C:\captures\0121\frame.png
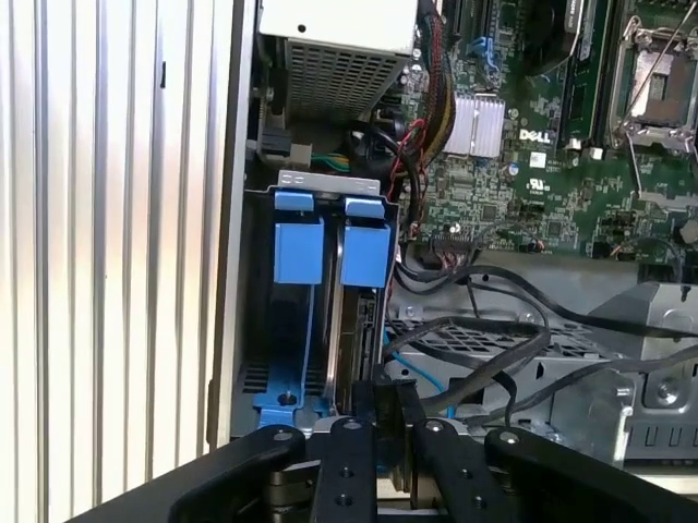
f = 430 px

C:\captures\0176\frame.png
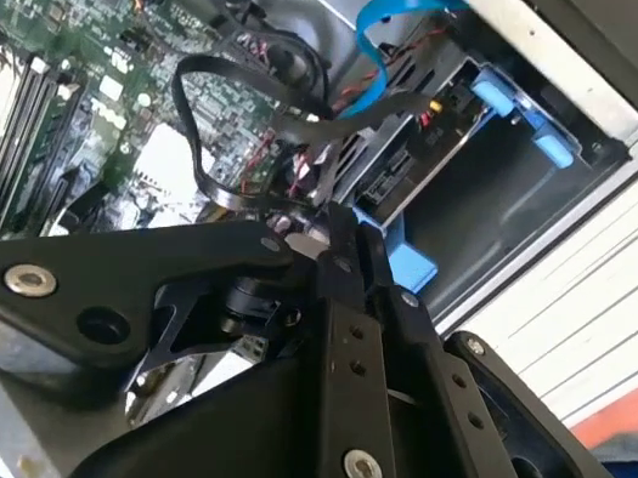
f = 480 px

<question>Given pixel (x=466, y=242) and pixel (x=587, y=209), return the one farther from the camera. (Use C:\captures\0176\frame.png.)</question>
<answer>pixel (x=466, y=242)</answer>
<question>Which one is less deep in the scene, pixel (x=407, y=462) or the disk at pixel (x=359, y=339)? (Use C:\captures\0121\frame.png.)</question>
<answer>pixel (x=407, y=462)</answer>
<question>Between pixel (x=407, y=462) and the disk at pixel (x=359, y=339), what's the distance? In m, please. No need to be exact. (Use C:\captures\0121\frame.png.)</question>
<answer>0.09</answer>
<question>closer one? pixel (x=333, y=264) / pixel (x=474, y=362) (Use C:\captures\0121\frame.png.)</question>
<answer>pixel (x=333, y=264)</answer>
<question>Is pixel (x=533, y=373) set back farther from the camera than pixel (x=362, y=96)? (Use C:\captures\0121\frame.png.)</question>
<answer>Yes.</answer>
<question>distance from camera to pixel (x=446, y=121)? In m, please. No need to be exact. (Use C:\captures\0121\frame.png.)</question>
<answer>0.26</answer>
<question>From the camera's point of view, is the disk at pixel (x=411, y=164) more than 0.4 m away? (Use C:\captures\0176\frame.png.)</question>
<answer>No.</answer>
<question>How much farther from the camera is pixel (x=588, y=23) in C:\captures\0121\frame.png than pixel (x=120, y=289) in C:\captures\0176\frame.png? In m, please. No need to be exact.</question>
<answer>0.24</answer>
